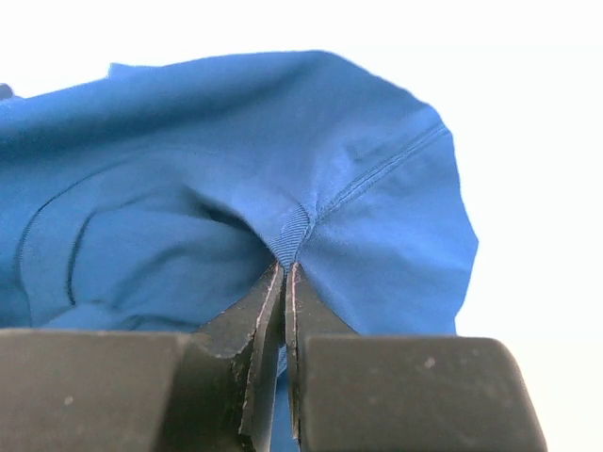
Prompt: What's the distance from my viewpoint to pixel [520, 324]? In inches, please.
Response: 9.1 in.

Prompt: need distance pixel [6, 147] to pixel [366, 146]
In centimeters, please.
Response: 18.6 cm.

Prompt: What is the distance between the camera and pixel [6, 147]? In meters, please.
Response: 0.187 m.

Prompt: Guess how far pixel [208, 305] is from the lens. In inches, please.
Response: 7.8 in.

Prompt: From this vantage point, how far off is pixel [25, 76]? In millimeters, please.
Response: 278 mm.

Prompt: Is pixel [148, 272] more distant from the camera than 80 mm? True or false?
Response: True.

